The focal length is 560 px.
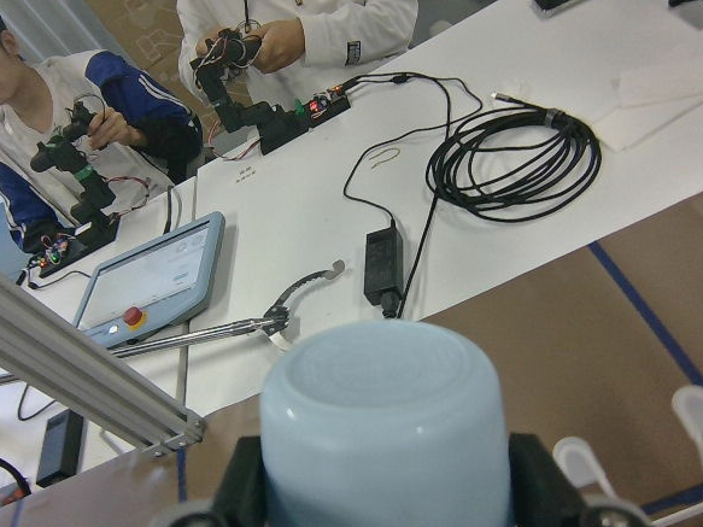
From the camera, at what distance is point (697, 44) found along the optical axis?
0.766 meters

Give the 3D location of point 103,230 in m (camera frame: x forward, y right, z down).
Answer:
(1.168, -0.520, -0.068)

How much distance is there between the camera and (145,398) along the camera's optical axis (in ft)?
1.824

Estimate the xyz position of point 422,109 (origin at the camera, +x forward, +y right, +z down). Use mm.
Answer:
(967, 122, -266)

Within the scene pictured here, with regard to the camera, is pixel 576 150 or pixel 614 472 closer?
pixel 614 472

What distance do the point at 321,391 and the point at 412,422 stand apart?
0.023 meters

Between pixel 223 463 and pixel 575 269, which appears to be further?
pixel 223 463

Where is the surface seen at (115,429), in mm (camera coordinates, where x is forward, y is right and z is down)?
(572, -242, 170)

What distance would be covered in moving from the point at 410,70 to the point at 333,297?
520 millimetres

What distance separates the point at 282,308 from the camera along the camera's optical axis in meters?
0.778

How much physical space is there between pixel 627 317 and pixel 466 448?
43.3cm

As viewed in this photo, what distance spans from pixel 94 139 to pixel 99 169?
10.5 centimetres

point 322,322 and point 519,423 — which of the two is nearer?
point 519,423

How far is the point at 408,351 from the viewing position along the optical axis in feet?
0.452

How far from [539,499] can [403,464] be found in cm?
4.0

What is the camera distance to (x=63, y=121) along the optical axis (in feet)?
4.572

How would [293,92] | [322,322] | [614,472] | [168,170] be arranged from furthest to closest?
[168,170], [293,92], [322,322], [614,472]

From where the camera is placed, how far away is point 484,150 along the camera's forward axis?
822 mm

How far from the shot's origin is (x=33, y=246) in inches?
58.61

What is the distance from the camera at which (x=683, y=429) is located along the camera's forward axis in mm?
418

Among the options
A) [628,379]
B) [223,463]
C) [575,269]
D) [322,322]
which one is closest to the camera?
[628,379]

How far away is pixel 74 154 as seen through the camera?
3.622ft

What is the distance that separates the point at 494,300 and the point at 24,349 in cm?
43.0
